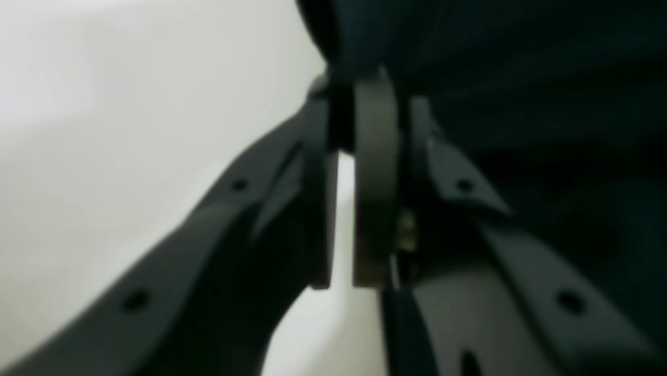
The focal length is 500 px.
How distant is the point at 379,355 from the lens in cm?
17.4

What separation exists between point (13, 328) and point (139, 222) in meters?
0.065

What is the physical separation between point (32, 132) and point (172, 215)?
0.175 ft

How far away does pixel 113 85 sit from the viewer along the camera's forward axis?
0.159 meters

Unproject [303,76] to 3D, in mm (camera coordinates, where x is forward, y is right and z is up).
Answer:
(151, -9, 34)

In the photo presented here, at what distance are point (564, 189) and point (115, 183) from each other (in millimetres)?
146

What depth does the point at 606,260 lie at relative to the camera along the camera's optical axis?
0.162 m

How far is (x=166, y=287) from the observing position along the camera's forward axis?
0.214 feet

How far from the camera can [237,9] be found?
0.484 feet

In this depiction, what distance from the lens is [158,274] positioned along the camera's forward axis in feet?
0.222

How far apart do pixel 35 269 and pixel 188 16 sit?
0.341 feet

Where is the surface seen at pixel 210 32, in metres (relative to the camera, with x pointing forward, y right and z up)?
(0.151, -0.038, 0.048)

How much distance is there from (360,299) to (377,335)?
14 millimetres

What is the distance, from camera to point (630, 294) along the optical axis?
16.4 cm

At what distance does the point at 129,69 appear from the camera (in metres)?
0.157

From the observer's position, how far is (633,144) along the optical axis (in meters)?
0.152

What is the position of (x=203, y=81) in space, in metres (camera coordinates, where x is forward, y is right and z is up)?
(0.155, -0.040, 0.034)
